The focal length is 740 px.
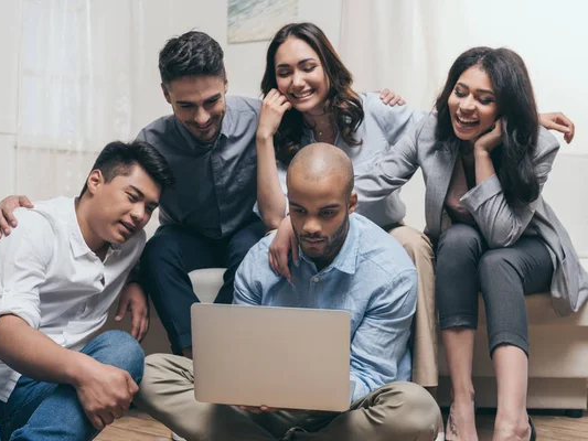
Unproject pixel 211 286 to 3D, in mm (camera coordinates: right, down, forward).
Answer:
(-230, 183, 2065)

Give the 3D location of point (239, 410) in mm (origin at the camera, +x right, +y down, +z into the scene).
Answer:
(-117, 411, 1601)

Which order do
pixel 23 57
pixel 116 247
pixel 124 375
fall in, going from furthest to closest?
pixel 23 57, pixel 116 247, pixel 124 375

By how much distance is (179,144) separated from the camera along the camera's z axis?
6.88 ft

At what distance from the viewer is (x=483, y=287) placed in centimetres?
177

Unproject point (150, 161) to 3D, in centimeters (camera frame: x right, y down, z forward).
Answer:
(-34, -14, 174)

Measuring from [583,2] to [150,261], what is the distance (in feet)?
6.61

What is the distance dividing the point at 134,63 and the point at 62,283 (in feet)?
6.59

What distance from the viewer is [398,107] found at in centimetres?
214

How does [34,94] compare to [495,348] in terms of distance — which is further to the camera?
[34,94]

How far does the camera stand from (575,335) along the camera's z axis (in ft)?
6.65

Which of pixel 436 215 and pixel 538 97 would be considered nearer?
pixel 436 215

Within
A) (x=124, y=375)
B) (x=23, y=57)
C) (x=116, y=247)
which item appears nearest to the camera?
(x=124, y=375)

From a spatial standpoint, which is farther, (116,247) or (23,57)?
(23,57)

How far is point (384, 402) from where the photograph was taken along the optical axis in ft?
4.85

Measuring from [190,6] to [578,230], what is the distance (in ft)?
7.36

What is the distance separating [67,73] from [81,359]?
75.3 inches

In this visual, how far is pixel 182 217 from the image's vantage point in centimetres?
215

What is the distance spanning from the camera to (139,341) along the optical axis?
1.88 m

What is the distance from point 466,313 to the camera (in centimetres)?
178

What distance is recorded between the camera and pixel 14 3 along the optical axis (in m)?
2.92

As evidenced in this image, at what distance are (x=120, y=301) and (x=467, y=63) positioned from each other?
3.56ft

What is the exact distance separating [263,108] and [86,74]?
1.35 m
